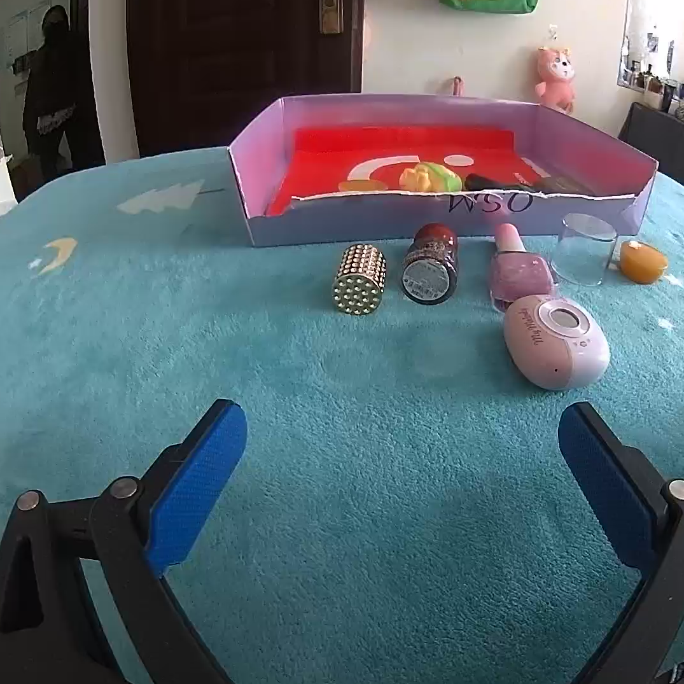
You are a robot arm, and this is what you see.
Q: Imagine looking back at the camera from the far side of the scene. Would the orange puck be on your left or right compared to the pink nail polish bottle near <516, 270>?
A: left
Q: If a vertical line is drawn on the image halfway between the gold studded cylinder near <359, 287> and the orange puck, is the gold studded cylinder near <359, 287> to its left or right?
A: left
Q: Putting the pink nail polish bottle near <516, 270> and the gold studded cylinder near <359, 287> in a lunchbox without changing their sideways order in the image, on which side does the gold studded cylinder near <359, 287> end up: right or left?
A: left
